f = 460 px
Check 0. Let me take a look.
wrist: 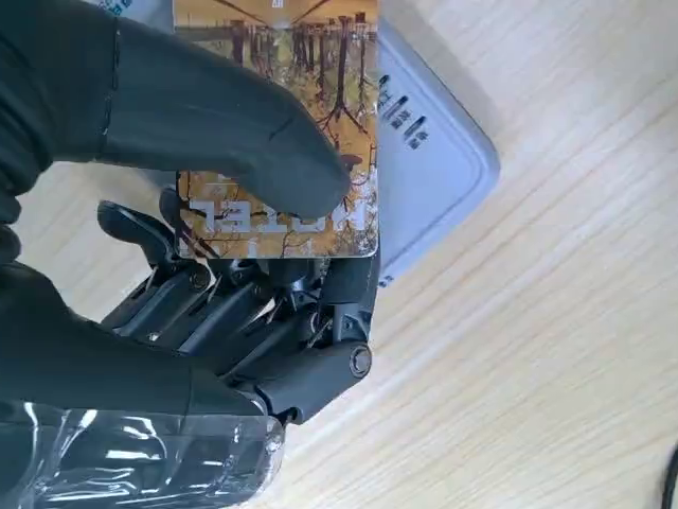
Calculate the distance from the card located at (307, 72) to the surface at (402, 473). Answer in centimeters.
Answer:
18.8 centimeters
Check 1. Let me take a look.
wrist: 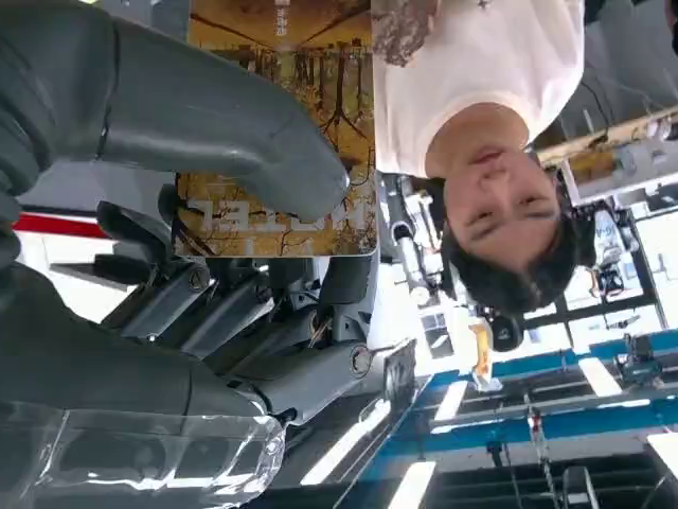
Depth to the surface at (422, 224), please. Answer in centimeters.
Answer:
210.6 centimeters
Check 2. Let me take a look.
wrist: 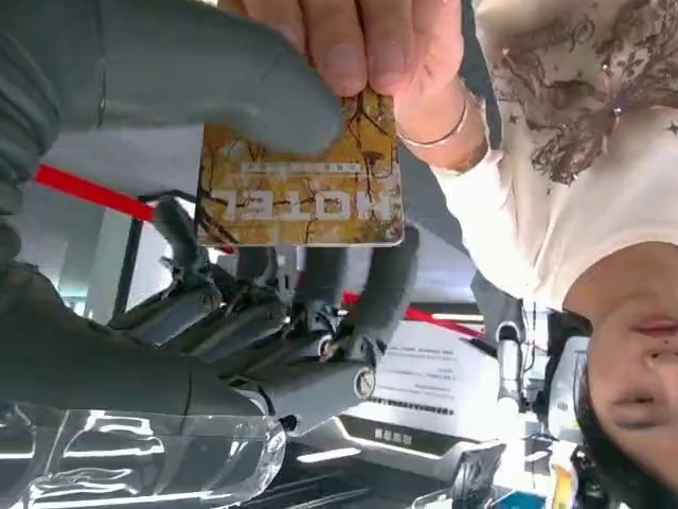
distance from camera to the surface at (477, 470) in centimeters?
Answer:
476.0 centimeters
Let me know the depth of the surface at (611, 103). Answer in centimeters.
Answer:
62.4 centimeters
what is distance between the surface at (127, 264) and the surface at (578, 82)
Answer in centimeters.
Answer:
358.0 centimeters
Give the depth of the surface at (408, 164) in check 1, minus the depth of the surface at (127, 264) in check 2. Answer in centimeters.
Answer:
-280.4 centimeters
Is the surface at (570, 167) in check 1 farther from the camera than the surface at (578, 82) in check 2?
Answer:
Yes
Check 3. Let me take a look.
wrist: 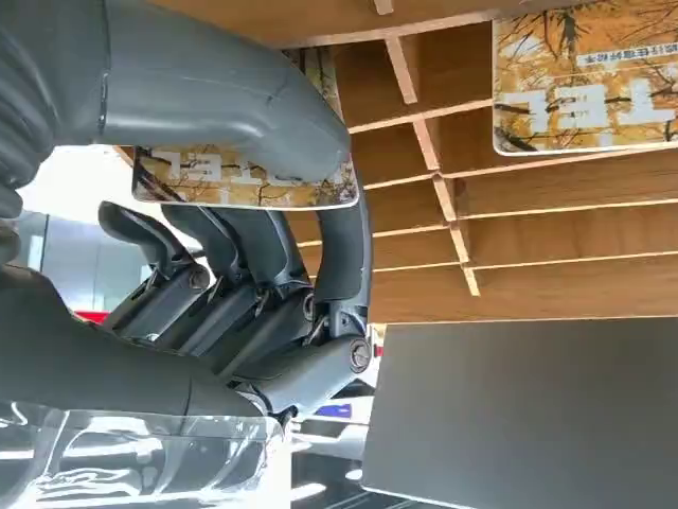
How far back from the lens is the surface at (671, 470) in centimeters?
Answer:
21.7 centimeters
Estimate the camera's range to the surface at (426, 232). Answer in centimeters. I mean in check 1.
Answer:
210.3 centimeters
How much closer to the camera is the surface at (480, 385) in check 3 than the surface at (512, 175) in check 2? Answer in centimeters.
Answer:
37.7 centimeters
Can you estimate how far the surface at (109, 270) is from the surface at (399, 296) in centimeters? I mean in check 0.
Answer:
11.4 centimeters
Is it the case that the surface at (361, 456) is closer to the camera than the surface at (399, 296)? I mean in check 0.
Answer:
No
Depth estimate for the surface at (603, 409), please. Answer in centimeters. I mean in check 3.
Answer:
24.4 centimeters
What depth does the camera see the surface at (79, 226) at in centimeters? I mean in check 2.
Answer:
343.3 centimeters
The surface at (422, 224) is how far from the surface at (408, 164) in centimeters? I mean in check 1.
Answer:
134.6 centimeters
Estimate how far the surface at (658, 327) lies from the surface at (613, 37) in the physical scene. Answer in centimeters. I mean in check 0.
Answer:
12.1 centimeters
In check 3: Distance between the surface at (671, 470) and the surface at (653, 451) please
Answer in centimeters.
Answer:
1.0 centimeters
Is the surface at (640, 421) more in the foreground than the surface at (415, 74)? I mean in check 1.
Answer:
No
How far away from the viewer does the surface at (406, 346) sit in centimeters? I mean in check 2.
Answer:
735.3 centimeters
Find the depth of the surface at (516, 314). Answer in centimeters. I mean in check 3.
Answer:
21.4 centimeters
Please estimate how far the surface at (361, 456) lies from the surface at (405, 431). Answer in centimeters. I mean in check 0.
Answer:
2.5 centimeters
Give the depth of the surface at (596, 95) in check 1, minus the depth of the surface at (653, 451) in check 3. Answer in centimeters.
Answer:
205.2 centimeters
